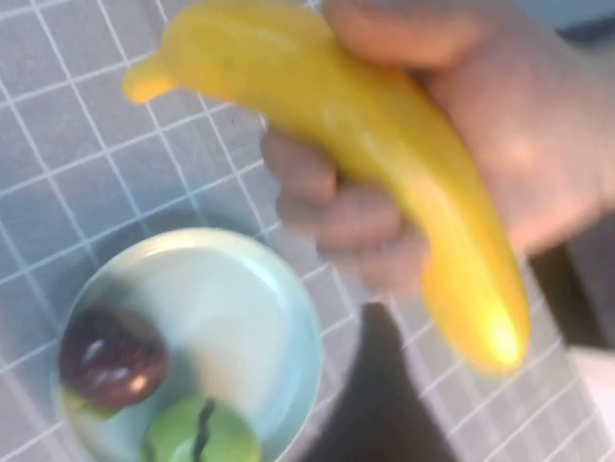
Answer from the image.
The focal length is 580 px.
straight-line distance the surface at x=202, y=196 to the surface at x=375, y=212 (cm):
29
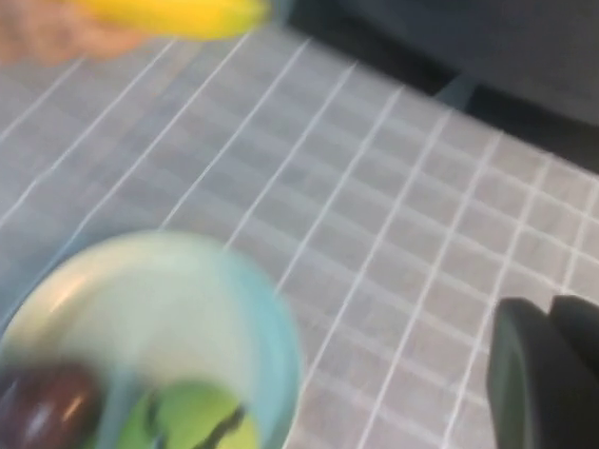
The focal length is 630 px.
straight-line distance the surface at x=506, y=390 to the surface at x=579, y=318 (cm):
2
